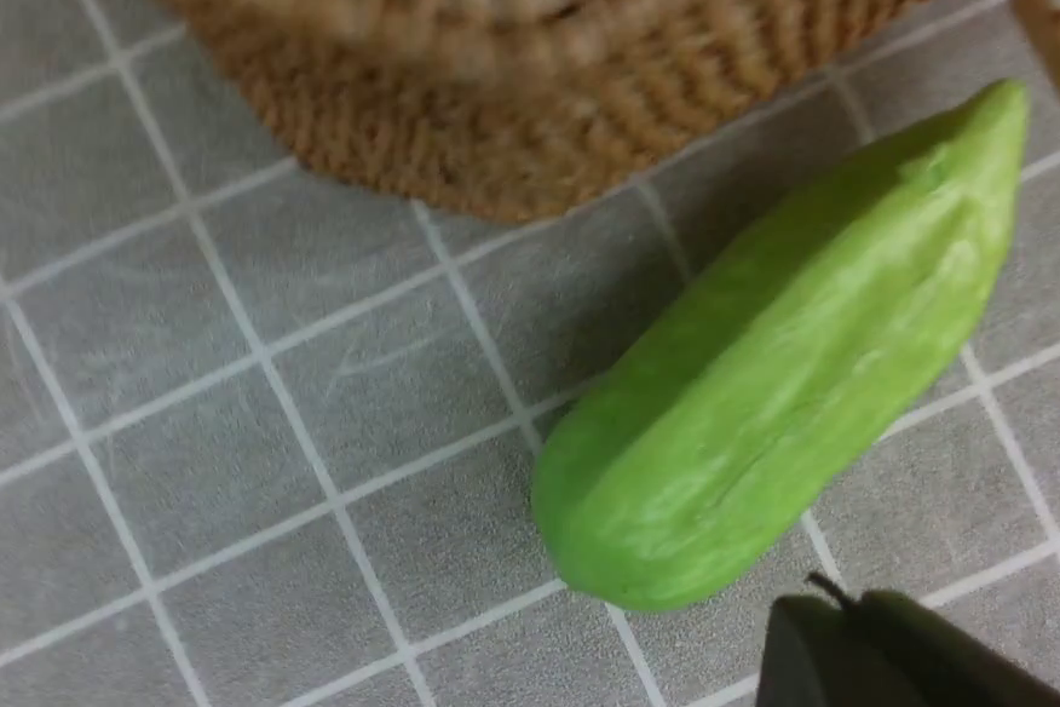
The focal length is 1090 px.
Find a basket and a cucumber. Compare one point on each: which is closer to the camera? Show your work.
Basket: at (473, 80), depth ≈ 14.2 cm
Cucumber: at (801, 343), depth ≈ 19.2 cm
Depths: 14.2 < 19.2
Answer: basket
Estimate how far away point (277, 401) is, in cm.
25.5
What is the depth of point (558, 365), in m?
0.252
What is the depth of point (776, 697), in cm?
10.7
